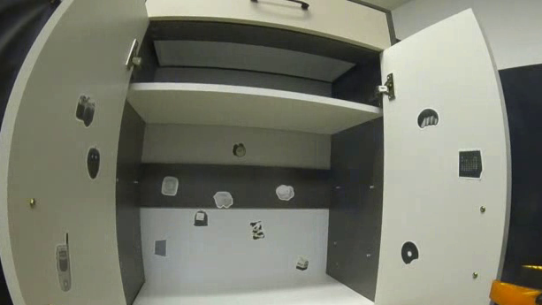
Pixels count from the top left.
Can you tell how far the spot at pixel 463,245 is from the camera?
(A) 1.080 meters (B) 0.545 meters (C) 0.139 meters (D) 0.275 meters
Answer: D
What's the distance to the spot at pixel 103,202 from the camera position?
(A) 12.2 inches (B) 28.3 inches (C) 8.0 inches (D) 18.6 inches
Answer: A
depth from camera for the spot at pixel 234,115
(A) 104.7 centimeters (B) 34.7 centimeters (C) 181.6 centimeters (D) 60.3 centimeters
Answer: D
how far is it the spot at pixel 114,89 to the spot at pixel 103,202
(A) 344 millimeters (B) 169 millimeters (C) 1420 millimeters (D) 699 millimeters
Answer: B
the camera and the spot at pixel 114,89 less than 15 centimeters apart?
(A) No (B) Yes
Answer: A
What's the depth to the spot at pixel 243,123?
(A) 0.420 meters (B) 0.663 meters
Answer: B
